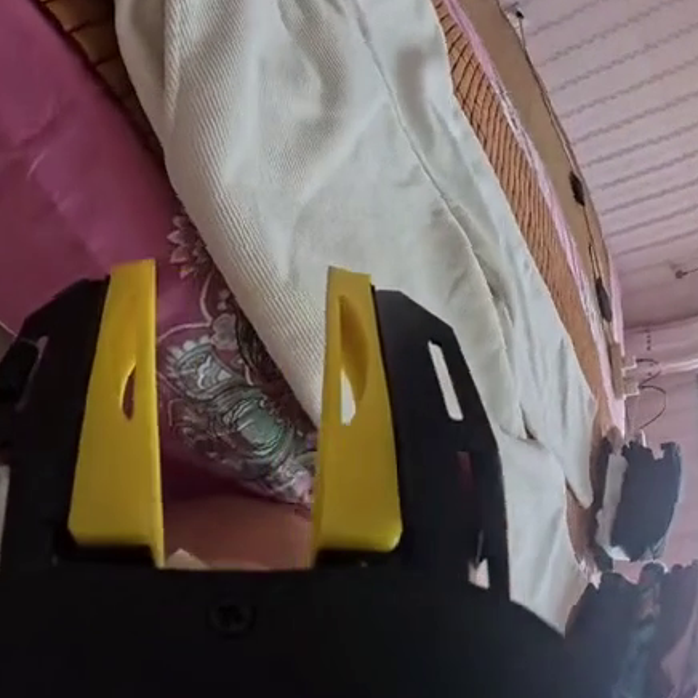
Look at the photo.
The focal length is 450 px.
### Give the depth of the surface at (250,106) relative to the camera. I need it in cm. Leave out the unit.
19.8

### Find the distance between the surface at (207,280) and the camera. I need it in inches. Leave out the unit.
9.2

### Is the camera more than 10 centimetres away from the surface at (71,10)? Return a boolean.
True

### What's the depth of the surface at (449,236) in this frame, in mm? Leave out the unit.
345

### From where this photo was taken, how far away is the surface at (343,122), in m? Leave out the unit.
0.251

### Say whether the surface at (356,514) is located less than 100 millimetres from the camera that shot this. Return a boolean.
True

